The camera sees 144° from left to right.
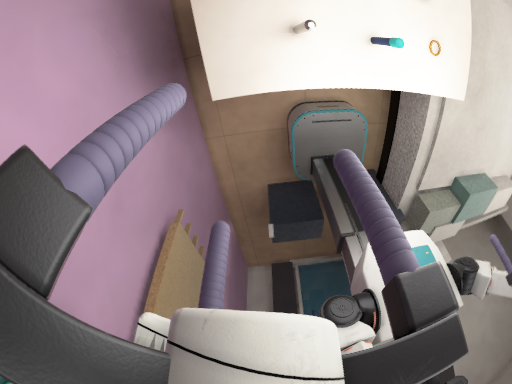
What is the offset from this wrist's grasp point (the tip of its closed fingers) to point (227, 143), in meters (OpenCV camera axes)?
(-0.205, -0.340, 1.330)

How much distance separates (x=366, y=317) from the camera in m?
0.387

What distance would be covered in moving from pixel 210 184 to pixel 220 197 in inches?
10.34

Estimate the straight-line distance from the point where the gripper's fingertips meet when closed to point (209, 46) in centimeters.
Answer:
47.2

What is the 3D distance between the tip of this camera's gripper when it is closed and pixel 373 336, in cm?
47.1

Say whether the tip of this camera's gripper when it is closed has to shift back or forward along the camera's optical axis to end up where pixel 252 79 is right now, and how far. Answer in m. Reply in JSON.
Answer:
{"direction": "forward", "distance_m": 0.350}

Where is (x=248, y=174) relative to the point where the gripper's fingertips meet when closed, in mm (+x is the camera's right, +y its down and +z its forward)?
(-55, -124, 1515)

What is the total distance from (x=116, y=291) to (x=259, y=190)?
4.671 feet

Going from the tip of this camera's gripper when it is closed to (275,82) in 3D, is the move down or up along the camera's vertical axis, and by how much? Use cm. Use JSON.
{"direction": "up", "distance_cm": 27.6}

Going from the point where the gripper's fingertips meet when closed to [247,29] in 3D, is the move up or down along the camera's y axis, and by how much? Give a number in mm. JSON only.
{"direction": "up", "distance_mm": 389}

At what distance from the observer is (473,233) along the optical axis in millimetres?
2091

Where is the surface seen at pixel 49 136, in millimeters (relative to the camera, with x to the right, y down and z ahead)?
(-462, -124, 275)

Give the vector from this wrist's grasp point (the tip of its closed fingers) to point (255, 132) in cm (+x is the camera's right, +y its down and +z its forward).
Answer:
(0.2, -40.5, 127.3)

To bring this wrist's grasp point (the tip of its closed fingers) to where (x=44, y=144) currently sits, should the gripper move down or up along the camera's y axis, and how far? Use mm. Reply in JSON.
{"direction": "up", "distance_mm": 85}

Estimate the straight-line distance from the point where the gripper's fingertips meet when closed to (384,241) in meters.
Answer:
0.099

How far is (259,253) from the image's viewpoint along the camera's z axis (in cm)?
242.4

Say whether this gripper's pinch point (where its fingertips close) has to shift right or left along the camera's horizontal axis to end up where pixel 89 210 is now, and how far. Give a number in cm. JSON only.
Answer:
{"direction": "left", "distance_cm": 3.1}

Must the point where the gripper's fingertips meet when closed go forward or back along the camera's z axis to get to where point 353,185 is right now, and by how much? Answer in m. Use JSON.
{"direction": "back", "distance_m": 0.039}

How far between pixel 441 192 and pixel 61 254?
5.654 feet

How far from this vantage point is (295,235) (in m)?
1.457
